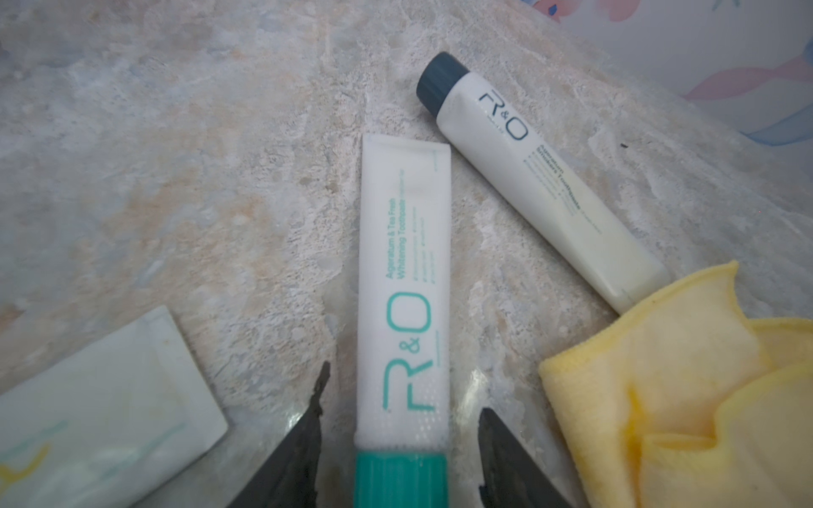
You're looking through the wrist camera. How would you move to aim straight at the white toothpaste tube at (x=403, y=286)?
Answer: right by 0.0 inches, up by 1.2 inches
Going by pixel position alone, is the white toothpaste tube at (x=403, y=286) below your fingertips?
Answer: no
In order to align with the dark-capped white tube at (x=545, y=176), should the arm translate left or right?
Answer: right
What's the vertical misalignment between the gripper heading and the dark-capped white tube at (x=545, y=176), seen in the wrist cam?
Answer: up by 2.2 inches
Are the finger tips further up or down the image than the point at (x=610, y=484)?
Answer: up
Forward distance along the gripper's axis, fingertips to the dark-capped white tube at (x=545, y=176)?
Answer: 3.3 inches
